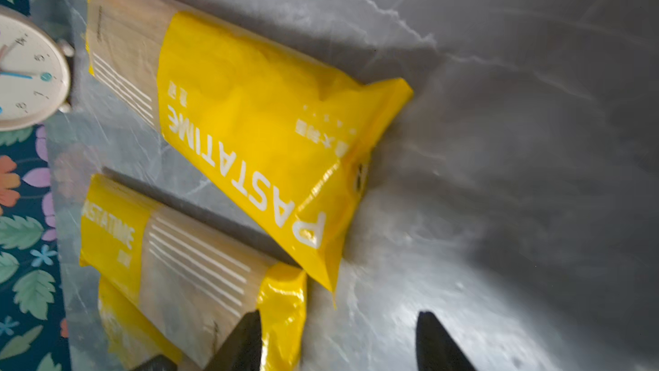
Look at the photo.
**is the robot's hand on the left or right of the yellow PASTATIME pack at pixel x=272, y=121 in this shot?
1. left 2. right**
2

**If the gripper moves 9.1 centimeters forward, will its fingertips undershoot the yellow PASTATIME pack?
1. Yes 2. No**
2

